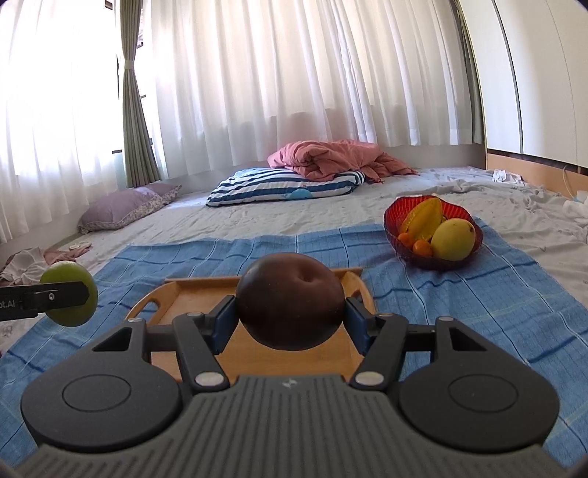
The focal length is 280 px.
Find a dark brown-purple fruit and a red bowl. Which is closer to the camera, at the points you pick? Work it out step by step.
Dark brown-purple fruit: at (290, 300), depth ≈ 11.6 cm
Red bowl: at (395, 228), depth ≈ 53.3 cm
Comparison: 11.6 < 53.3
Closer: dark brown-purple fruit
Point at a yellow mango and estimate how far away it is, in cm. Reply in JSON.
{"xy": [453, 239], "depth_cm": 41.4}
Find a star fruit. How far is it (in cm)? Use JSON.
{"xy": [422, 217], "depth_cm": 49.5}
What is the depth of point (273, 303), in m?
0.12
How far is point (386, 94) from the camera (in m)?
1.44
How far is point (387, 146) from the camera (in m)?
1.52
